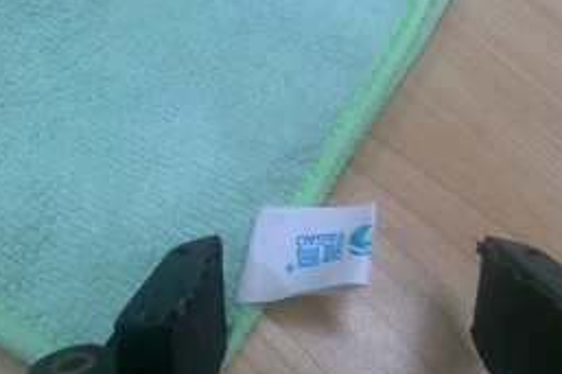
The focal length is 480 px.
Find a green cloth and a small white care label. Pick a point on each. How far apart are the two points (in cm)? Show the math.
Green cloth: pixel (86, 119), depth ≈ 12.9 cm
Small white care label: pixel (311, 243), depth ≈ 11.2 cm
Gap in the image plane ≈ 7.0 cm
Depth gap = 12.9 - 11.2 = 1.7 cm
Straight-line distance = sqrt(gap in the image plane^2 + depth gap^2) = sqrt(7.0^2 + 1.7^2) = 7.2 cm
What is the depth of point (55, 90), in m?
0.130
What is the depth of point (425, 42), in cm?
15.0
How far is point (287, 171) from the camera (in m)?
0.129
